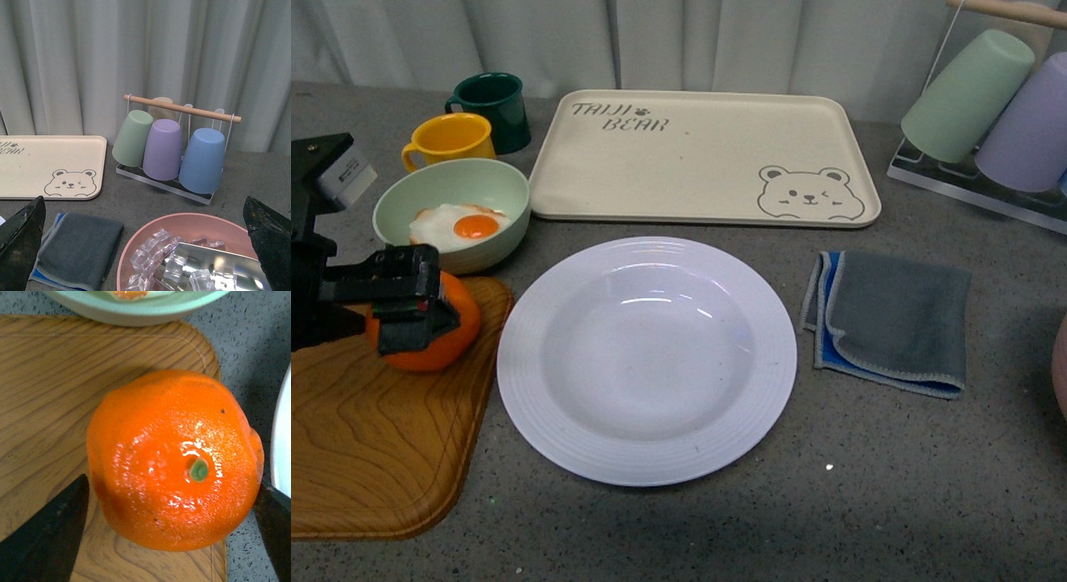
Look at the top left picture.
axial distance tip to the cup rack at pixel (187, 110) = 16.1 in
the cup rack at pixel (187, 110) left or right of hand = Right
